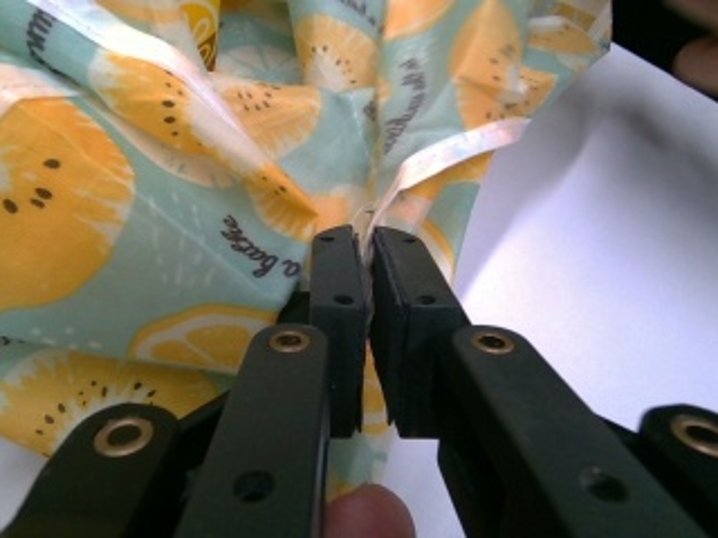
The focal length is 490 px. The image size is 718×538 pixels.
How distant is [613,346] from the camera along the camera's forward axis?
0.539 feet

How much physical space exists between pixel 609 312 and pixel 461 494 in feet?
0.401

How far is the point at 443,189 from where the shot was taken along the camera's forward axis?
0.138 metres

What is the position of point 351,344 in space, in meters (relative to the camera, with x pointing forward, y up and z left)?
(0.081, -0.013, 0.001)

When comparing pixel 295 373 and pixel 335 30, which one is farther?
pixel 335 30

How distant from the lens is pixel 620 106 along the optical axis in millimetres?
256

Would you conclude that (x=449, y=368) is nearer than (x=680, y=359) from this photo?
Yes

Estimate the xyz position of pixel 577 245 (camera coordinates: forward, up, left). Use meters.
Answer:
(0.187, 0.009, -0.082)

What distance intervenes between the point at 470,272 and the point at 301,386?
109 millimetres

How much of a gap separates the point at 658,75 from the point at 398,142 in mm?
240

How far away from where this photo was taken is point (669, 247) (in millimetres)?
203

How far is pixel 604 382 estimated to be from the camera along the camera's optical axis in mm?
155

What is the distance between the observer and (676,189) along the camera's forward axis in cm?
22.8

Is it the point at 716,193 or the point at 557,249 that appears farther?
the point at 716,193

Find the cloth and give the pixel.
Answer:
[79, 202]

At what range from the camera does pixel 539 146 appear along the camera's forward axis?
215 millimetres

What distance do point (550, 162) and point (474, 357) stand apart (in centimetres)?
16.5

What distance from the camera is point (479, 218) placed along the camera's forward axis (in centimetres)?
17.8
